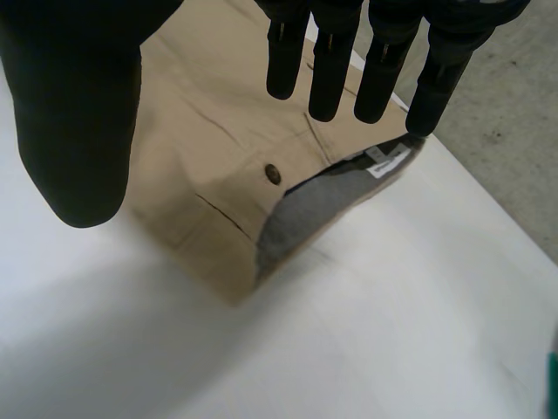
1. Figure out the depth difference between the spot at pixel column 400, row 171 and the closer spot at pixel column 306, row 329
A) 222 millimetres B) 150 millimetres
A
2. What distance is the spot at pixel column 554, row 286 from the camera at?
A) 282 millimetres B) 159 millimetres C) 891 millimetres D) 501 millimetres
D
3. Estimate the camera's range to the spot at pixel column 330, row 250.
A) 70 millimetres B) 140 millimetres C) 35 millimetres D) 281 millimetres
D
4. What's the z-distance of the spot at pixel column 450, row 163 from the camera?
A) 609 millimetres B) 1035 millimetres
A
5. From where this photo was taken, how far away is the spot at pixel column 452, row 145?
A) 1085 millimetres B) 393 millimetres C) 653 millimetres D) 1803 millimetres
C
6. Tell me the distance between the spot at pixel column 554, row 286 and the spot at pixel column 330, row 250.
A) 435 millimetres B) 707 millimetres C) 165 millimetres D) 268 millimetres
A
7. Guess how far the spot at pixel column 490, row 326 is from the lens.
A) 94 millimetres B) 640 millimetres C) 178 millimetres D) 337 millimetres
D
